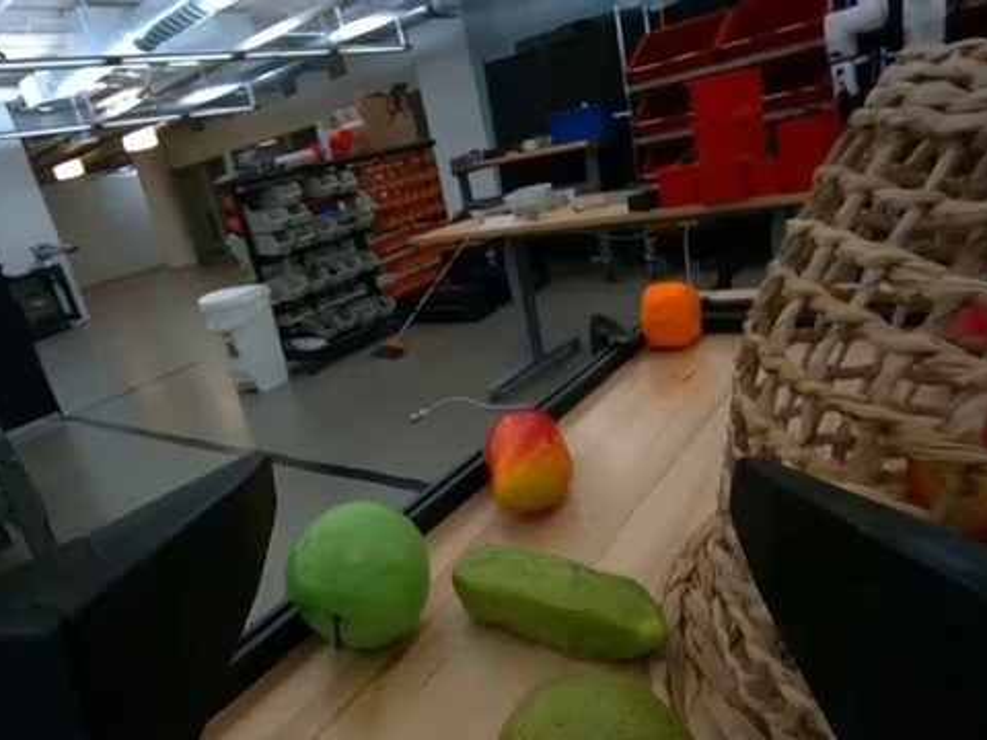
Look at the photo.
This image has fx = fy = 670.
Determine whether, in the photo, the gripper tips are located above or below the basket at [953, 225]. The gripper tips appear below the basket at [953, 225] in the photo.
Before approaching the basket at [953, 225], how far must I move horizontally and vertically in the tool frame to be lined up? Move 5.0 in right and 1.3 in up.
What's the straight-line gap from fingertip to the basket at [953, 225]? About 6.3 in straight-line.
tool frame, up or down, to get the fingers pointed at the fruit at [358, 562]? The gripper should go down.
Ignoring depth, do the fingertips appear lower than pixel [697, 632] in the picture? No.
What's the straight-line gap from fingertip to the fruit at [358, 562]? About 10.8 in straight-line.
